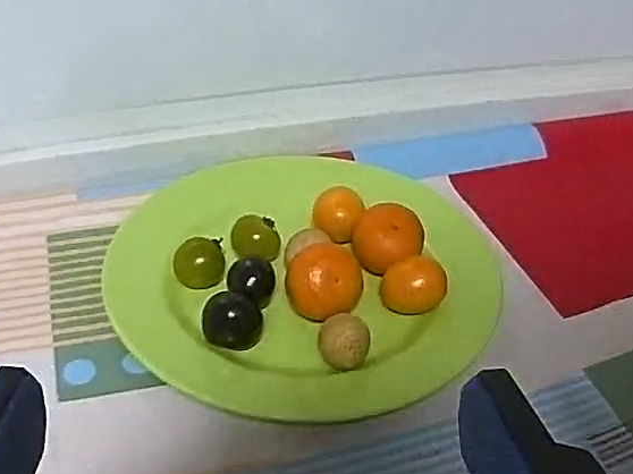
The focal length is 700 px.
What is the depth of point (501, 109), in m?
0.499
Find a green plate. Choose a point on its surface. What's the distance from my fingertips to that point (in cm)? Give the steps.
Where the fingertips would meet: pixel (250, 378), depth ~ 13.1 cm
Green plate: pixel (281, 377), depth ~ 32.4 cm
Ahead = object depth - fingertip depth = 32.4 - 13.1 = 19.3 cm
Right of the fingertips ~ 1.5 cm
Down from the fingertips ~ 5.1 cm
Straight-line distance = sqrt(ahead**2 + right**2 + down**2) = sqrt(19.3**2 + 1.5**2 + 5.1**2) = 20.0 cm
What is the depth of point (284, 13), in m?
0.435
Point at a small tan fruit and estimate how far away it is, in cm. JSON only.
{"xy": [345, 340], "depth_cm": 32.2}
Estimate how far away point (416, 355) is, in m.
0.328
